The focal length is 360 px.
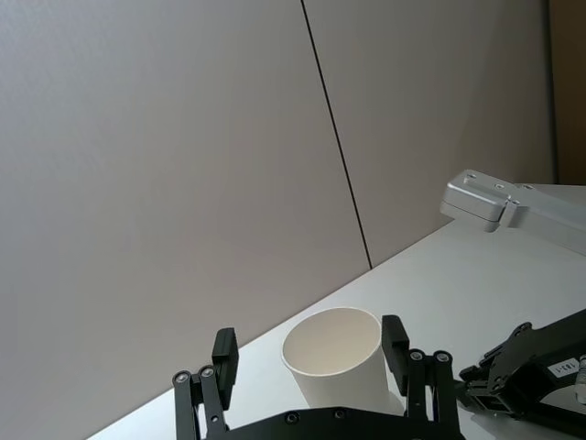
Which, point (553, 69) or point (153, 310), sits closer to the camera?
point (153, 310)

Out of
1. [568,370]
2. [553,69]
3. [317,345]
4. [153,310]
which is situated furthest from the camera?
[553,69]

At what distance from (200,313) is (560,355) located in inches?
15.66

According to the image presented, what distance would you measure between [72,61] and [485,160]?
715 millimetres

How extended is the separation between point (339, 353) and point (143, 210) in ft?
0.924

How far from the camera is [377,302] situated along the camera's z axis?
1.718 ft

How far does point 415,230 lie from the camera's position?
66.0 centimetres

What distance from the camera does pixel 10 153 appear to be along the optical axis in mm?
368

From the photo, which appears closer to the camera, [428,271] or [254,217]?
[254,217]

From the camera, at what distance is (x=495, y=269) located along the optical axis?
518 millimetres

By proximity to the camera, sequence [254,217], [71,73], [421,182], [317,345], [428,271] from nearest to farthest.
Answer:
[317,345] < [71,73] < [254,217] < [428,271] < [421,182]

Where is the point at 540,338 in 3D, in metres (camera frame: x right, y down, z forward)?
(0.182, 0.091, 0.264)

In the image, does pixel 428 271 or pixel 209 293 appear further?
pixel 428 271

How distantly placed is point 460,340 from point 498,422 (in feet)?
0.353

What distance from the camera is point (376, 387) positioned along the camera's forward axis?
0.940ft

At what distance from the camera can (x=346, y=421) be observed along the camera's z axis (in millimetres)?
120

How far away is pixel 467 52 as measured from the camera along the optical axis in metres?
0.660

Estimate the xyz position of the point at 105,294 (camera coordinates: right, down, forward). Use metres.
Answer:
(-0.226, 0.095, 0.429)

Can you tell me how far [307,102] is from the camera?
0.524m

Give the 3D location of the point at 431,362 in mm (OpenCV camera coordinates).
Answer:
(59, 63, 154)

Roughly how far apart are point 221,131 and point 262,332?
11.63 inches

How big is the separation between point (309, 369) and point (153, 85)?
0.359 m

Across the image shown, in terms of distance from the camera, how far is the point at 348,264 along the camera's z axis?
1.966 ft
